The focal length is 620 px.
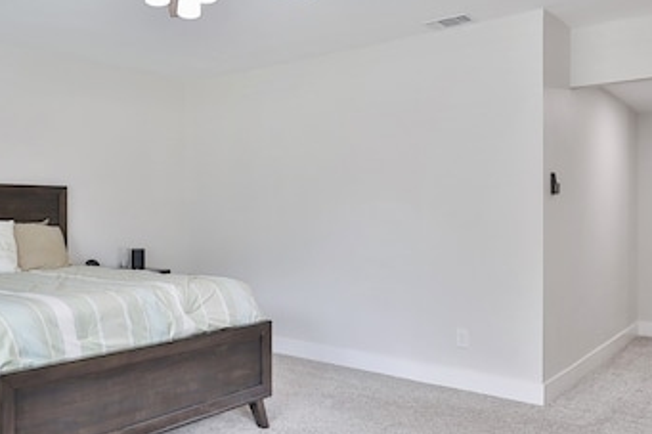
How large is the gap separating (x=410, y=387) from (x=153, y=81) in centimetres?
339

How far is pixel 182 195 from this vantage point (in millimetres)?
5778

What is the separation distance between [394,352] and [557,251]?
1.30 meters

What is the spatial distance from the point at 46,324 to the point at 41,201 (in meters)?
2.39

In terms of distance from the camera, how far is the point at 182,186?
227 inches

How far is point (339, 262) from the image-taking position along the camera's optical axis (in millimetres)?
4888

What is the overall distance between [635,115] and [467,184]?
2921 mm

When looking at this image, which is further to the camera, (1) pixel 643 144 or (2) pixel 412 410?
(1) pixel 643 144

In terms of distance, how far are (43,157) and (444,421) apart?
3380 millimetres

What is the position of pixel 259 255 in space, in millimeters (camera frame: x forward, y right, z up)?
(5338, -600, -328)

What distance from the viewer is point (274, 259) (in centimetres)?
525

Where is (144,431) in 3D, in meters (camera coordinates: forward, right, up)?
(2.76, -0.83, -0.97)

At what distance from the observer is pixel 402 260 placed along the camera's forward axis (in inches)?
181

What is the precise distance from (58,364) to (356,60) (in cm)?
325

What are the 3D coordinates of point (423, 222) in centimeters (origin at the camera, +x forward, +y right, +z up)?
(449, 66, -3)

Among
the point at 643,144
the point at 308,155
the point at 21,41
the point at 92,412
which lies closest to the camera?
the point at 92,412

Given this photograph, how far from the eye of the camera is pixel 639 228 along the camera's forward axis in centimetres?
647

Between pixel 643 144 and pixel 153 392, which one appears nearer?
pixel 153 392

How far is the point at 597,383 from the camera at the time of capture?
461 centimetres

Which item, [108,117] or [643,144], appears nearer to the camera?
[108,117]

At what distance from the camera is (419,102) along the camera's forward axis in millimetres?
4493

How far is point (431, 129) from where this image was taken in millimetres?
4444

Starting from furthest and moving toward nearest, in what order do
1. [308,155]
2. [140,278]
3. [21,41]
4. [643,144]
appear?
[643,144] > [308,155] > [21,41] > [140,278]
